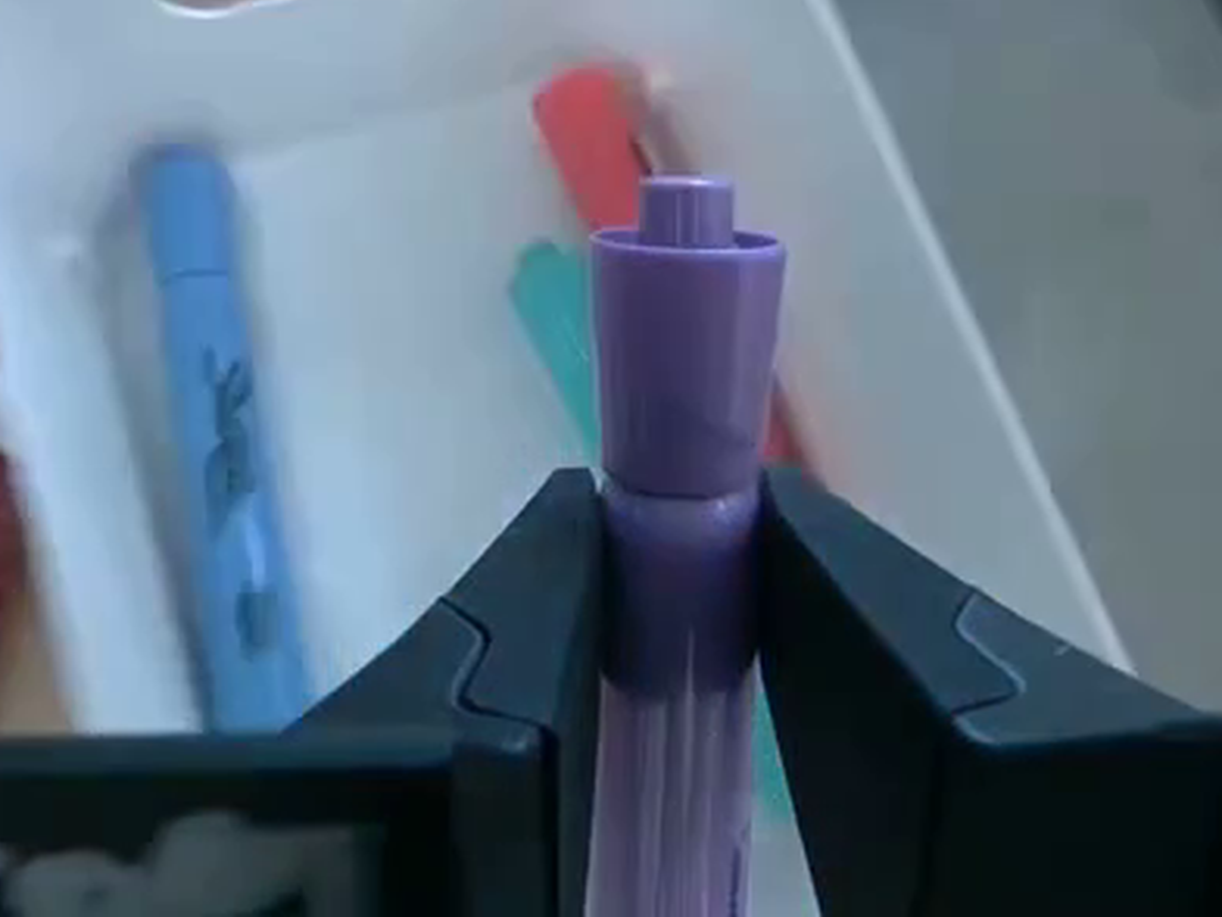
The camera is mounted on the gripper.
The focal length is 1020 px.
Looking at the blue cap at [182, 185], how wide is it?

About 0.6 in, judging by the image.

how long the blue cap at [182, 185] is?

1.0 in.

Which is farther from the spot the photo was taken from, the purple marker or the blue cap at [182, 185]?

The more distant is the blue cap.

